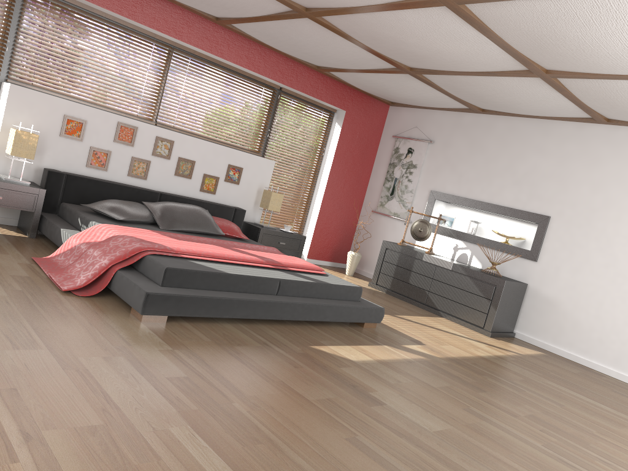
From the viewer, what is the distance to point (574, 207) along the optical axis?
5.70 metres

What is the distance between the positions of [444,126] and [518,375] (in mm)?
3703

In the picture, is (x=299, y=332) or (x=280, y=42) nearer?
(x=299, y=332)

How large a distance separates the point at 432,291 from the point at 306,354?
3103mm

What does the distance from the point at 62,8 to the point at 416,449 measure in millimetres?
4766

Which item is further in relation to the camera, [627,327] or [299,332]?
[627,327]

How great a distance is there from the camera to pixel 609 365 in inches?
207

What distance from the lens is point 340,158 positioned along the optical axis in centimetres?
735

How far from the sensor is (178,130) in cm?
592

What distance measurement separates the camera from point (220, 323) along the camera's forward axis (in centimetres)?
356

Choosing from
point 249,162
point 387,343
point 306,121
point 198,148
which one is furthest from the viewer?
point 306,121

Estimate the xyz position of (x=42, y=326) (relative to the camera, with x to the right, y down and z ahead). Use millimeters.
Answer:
(-1351, 453, 2707)

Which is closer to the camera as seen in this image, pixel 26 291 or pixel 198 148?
pixel 26 291

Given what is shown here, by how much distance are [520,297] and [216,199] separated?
3498 millimetres

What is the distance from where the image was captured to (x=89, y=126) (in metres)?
5.05

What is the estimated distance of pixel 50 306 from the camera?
3016 millimetres

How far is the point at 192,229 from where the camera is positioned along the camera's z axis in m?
5.03

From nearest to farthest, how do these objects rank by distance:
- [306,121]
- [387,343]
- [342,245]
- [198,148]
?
[387,343] < [198,148] < [306,121] < [342,245]

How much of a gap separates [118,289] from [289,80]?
12.9 feet

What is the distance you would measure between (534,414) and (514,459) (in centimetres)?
89

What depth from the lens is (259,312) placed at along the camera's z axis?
370 cm

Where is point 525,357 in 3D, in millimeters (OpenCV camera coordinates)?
(1976, 1135, 5071)

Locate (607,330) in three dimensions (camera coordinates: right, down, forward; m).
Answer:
(2.87, 0.93, 5.32)
